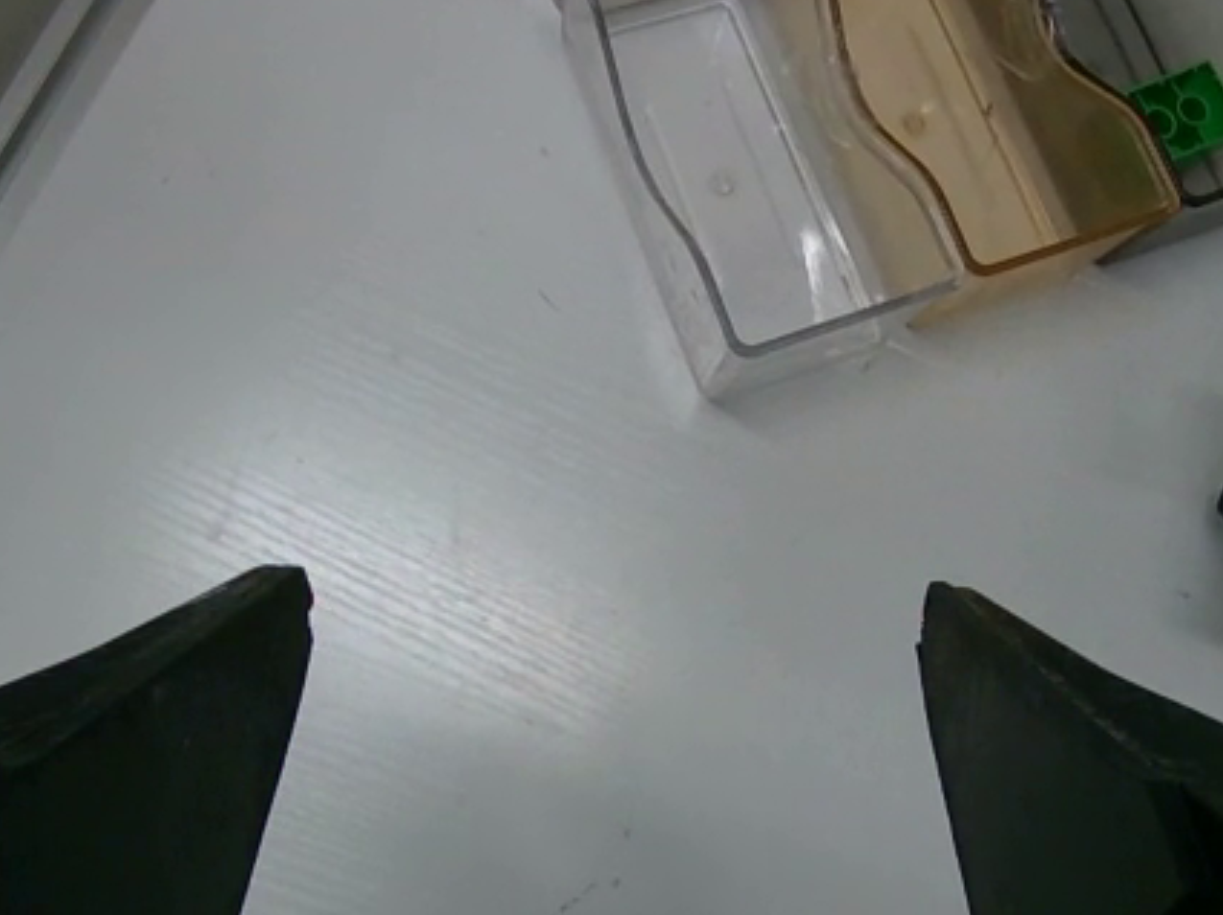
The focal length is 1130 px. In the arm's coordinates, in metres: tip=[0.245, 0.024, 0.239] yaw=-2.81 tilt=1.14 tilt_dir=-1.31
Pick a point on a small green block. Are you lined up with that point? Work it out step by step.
Small green block: pixel (1192, 113)
Spot straight below the gripper: (533, 698)
Error right in the picture ≈ 0.239 m
Error up in the picture ≈ 0.217 m
Picture right, in the arm's axes = (cos(yaw), sin(yaw)) = (cos(-2.81), sin(-2.81)) = (-0.946, -0.326)
Picture up, in the arm's axes = (-sin(yaw), cos(yaw)) = (0.326, -0.946)
Move = error right · picture right + error up · picture up = 0.239 · (-0.946, -0.326) + 0.217 · (0.326, -0.946) = (-0.155, -0.283) m
Target = tip + move = (0.245, 0.024) + (-0.155, -0.283) = (0.090, -0.259) m
Length of the move = √((-0.155)² + (-0.283)²) = 0.323 m
Lined up (within 0.02 m)? 0.323 ≥ 0.02, so no
